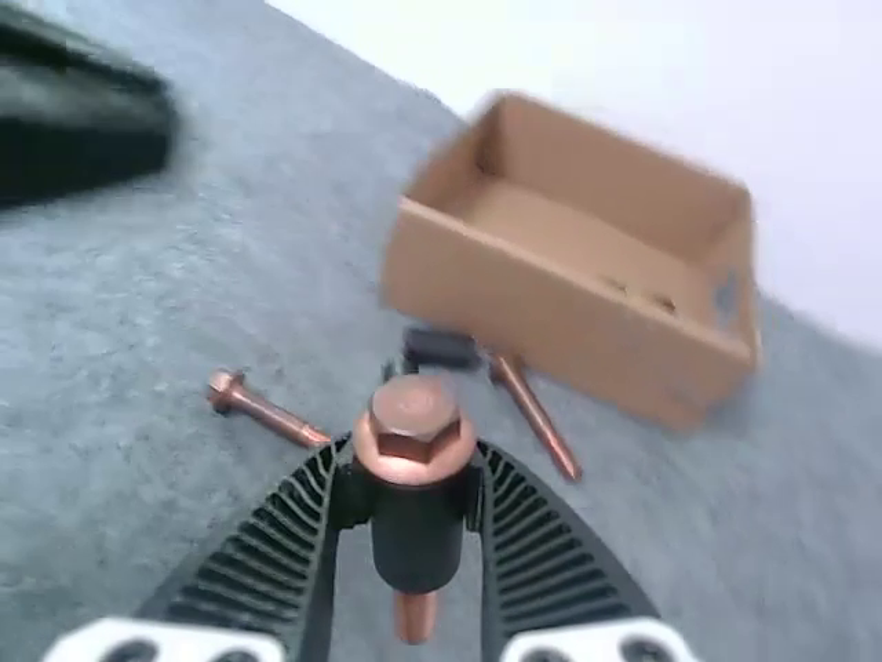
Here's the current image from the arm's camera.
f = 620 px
The box appears at a camera distance of 17.1 in.
The copper bolt at (x=228, y=393) appears at a camera distance of 10.5 in.
From the image, the width of the box is estimated at 7.7 in.
